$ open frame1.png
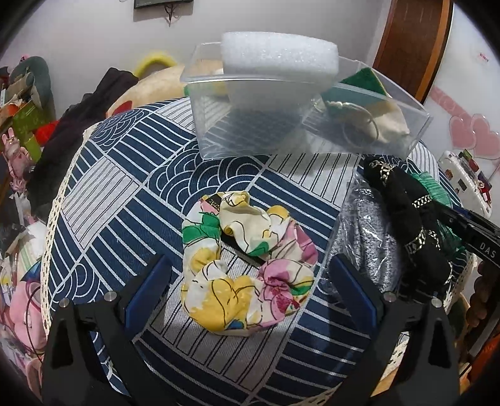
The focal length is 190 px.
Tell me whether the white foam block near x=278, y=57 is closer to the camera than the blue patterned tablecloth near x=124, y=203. yes
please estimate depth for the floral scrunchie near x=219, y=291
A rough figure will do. Around 9 cm.
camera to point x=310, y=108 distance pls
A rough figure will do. Somewhere near 12 cm.
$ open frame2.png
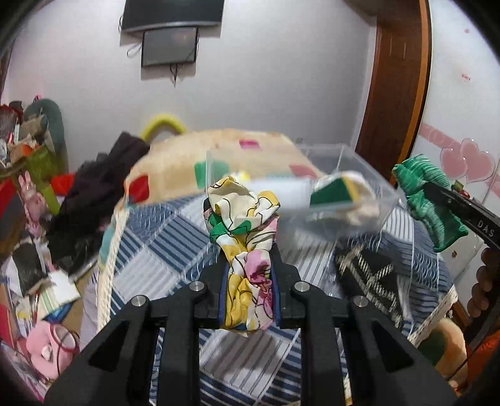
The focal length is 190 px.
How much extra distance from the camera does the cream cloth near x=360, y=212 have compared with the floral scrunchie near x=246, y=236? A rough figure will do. The cream cloth near x=360, y=212 is farther by 11 cm.
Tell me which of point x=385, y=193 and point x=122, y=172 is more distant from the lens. Point x=122, y=172 sits farther back.
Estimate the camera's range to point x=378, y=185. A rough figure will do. Its depth is about 25 cm.
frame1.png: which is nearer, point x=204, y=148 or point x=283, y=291 Point x=283, y=291, by the look of it.
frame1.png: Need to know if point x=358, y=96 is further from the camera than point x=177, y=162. no
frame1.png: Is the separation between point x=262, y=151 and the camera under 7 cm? no
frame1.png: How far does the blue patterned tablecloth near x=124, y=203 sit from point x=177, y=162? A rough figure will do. ~6 cm
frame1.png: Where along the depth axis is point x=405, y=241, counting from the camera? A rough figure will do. The camera is 9 cm from point x=405, y=241.
